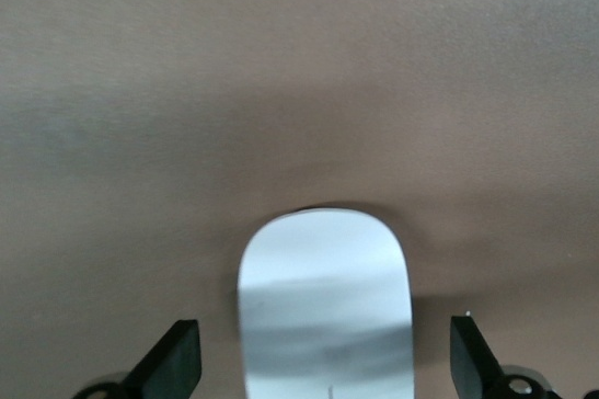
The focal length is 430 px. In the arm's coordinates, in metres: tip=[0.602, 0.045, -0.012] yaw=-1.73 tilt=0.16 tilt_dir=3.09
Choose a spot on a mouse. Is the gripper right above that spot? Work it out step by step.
Mouse: pixel (325, 315)
Spot straight below the gripper: (327, 326)
Error right in the picture ~ 0.001 m
Error up in the picture ~ 0.013 m
Picture right, in the arm's axes = (cos(yaw), sin(yaw)) = (cos(-1.73), sin(-1.73)) = (-0.159, -0.987)
Picture up, in the arm's axes = (-sin(yaw), cos(yaw)) = (0.987, -0.159)
Move = error right * picture right + error up * picture up = 0.001 * (-0.159, -0.987) + 0.013 * (0.987, -0.159) = (0.013, -0.003) m
New position = tip + move = (0.602, 0.045) + (0.013, -0.003) = (0.615, 0.042) m
Length of the move = sqrt(0.013**2 + (-0.003)**2) = 0.013 m
Lined up (within 0.02 m)? 0.013 < 0.02, so yes
